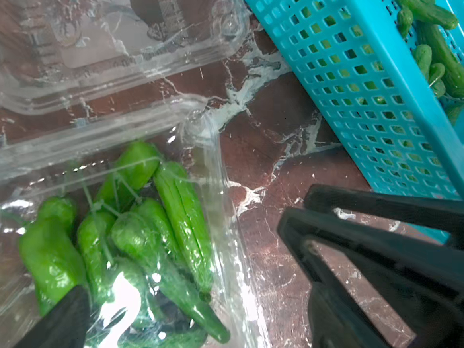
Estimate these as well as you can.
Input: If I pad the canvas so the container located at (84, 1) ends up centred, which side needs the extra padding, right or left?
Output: Left.
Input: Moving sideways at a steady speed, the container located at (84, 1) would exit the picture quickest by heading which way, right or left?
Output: Left.
